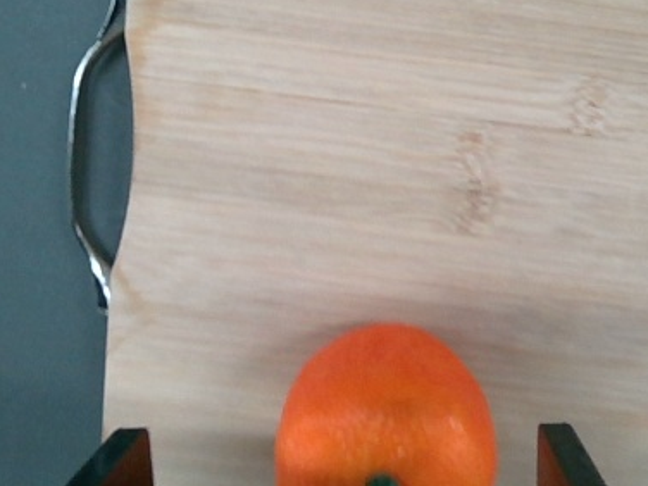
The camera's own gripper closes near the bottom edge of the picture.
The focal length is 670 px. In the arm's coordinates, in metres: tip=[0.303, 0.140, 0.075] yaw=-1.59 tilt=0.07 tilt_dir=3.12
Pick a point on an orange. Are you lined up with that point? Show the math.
Orange: at (386, 433)
Spot straight below the gripper: (351, 439)
Error right in the image ≈ 0.010 m
Error up in the image ≈ 0.001 m
Image right, in the arm's axes = (cos(yaw), sin(yaw)) = (cos(-1.59), sin(-1.59)) = (-0.019, -1.000)
Image up, in the arm's axes = (-sin(yaw), cos(yaw)) = (1.000, -0.019)
Move = error right × image right + error up × image up = 0.010 × (-0.019, -1.000) + 0.001 × (1.000, -0.019) = (0.001, -0.010) m
Goal = tip + move = (0.303, 0.140) + (0.001, -0.010) = (0.304, 0.130) m
Distance to move = √(0.001² + (-0.010)²) = 0.010 m
Lined up (within 0.02 m)? 0.010 < 0.02, so yes
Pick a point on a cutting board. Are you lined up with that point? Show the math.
Cutting board: at (569, 99)
Spot straight below the gripper: (351, 439)
Error right in the image ≈ 0.070 m
Error up in the image ≈ 0.090 m
Image right, in the arm's axes = (cos(yaw), sin(yaw)) = (cos(-1.59), sin(-1.59)) = (-0.019, -1.000)
Image up, in the arm's axes = (-sin(yaw), cos(yaw)) = (1.000, -0.019)
Move = error right × image right + error up × image up = 0.070 × (-0.019, -1.000) + 0.090 × (1.000, -0.019) = (0.089, -0.072) m
Goal = tip + move = (0.303, 0.140) + (0.089, -0.072) = (0.392, 0.068) m
Distance to move = √(0.089² + (-0.072)²) = 0.114 m
Lined up (within 0.02 m)? 0.114 ≥ 0.02, so no
